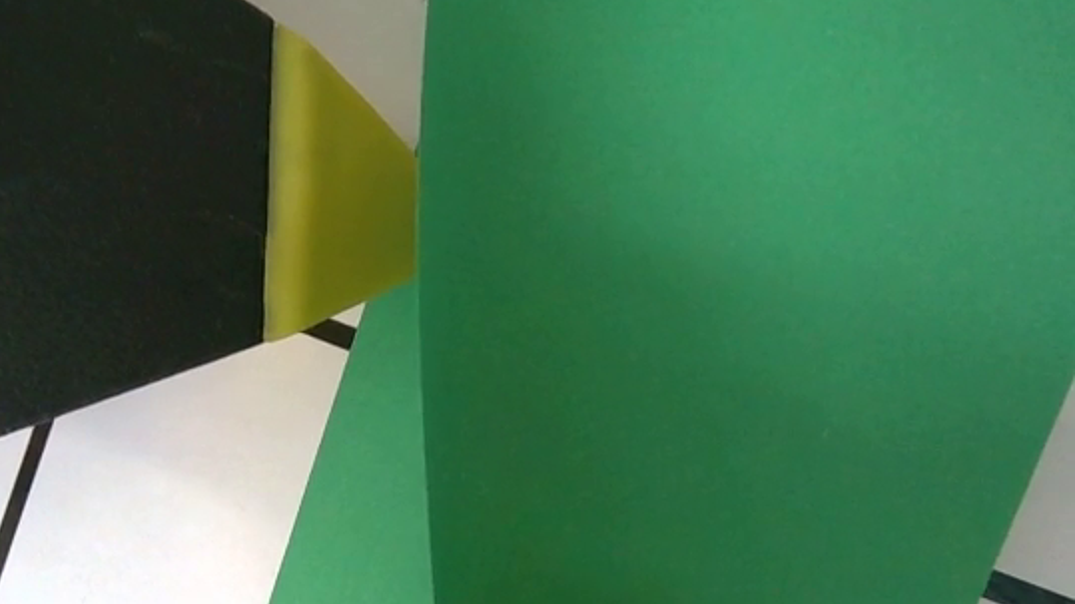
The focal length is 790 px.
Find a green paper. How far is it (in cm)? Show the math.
Pixel: (748, 184)
Endpoints: (425, 395), (1062, 395)
Span in the image = 1062 - 425 = 637 px
Real span ≈ 8.8 cm
Distance = focal length * real span / span in the image = 790 * 8.8 / 637 = 10.9 cm
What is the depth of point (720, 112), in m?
0.116
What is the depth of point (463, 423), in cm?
12.7
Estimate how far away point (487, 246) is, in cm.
12.6
